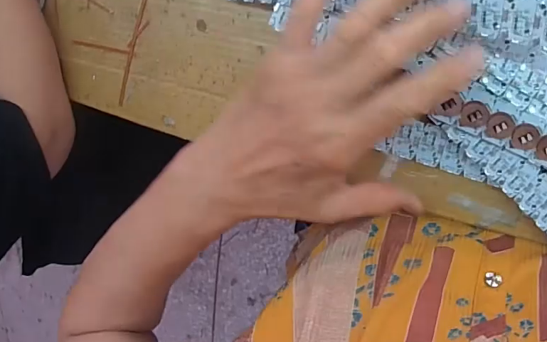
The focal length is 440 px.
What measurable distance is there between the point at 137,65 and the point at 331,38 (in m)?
0.240

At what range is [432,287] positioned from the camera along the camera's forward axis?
0.848 ft

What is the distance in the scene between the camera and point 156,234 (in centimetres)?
29.1

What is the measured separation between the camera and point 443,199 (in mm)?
300

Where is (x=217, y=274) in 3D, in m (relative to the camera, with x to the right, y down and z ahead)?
(-0.191, 0.321, 1.369)

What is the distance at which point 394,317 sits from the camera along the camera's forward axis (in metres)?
0.239

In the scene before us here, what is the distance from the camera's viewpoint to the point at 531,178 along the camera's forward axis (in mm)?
257

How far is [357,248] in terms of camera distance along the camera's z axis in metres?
0.298

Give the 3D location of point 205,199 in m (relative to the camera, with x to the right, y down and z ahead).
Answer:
(-0.042, 0.017, 0.266)

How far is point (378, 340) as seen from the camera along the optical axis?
23.2 centimetres

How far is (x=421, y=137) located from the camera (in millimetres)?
296

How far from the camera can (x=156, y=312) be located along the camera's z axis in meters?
0.348

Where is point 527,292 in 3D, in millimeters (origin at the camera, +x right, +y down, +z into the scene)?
(164, 85, 248)

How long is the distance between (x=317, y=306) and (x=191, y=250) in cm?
9.2
